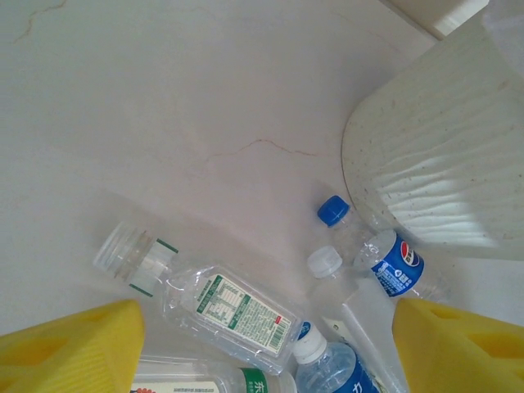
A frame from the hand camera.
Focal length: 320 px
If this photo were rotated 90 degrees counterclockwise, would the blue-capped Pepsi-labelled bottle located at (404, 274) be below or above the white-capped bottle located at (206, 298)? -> above
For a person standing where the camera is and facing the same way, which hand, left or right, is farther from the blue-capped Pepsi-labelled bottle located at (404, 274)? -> left
